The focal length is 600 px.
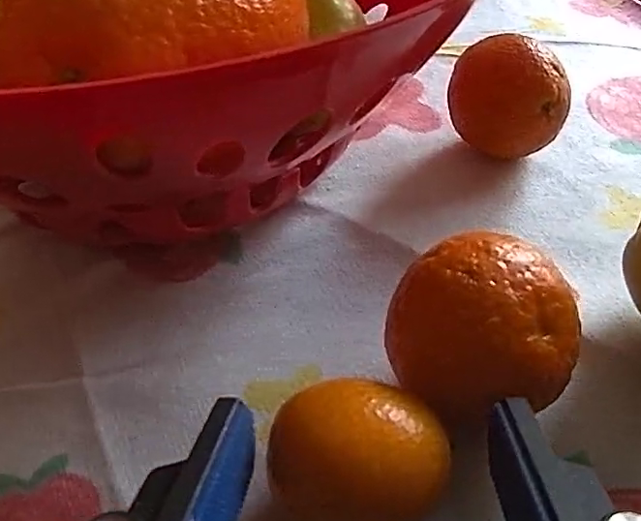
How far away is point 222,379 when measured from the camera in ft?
0.505

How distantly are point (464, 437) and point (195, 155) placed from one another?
0.300ft

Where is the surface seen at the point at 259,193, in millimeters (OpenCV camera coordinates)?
(-17, -19, 166)

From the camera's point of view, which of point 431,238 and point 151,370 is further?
point 431,238

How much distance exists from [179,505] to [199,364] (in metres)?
0.073

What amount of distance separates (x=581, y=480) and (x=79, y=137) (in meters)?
0.103

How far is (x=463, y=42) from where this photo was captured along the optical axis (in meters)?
0.280

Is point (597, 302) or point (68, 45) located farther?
point (597, 302)

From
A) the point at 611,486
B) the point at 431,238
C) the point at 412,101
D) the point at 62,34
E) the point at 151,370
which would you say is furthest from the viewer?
the point at 412,101

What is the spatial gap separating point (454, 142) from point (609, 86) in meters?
0.102

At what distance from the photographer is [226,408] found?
0.113m

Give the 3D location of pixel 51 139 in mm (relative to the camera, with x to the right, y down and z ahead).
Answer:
(-48, -21, 96)

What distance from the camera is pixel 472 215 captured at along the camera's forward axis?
194mm

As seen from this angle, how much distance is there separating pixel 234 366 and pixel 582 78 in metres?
0.214

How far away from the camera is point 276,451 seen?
0.369 ft

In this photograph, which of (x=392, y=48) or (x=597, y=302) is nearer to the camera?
(x=392, y=48)

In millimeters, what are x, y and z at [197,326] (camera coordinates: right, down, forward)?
(-35, 19, 166)

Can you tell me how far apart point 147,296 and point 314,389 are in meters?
0.076

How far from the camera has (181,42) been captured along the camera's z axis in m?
0.105

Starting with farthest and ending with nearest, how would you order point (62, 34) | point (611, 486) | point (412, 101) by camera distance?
point (412, 101) → point (611, 486) → point (62, 34)

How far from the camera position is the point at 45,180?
0.379 feet

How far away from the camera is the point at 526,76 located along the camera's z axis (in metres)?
0.185

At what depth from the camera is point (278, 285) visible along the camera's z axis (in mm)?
176
